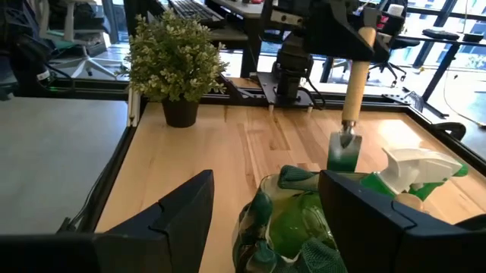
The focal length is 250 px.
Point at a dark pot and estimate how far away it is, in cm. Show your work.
Location: (181, 109)
Endpoints: (164, 112), (197, 112)
Apparent size = 197 − 164 = 33 px
Actual size ≈ 6.6 cm
Distance from the camera = focal length × actual size / apparent size = 250 × 6.6 / 33 = 50.0 cm
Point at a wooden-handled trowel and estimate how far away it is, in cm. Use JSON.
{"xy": [348, 145], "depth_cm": 25.5}
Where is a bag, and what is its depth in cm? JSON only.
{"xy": [284, 240], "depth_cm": 19.1}
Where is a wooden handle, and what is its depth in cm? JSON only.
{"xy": [360, 67], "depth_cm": 23.5}
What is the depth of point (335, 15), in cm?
24.4
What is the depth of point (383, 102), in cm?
72.2
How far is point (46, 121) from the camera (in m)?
0.491
